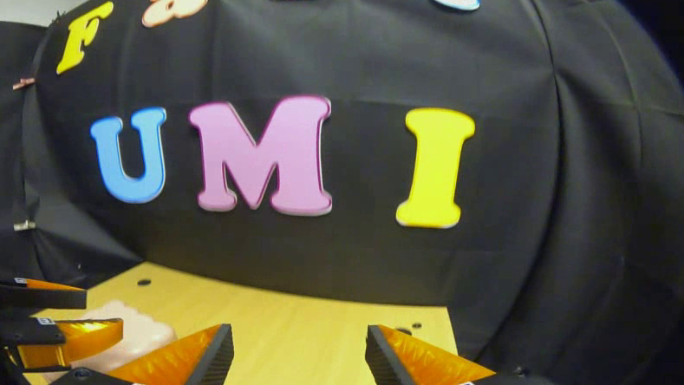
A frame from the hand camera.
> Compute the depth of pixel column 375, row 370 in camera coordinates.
12.1cm
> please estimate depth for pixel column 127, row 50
58.1cm
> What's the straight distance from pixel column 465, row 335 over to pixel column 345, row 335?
46.2cm
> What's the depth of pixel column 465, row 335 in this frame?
75.6cm
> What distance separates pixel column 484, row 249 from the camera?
68.0cm
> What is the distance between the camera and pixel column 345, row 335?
61.0cm
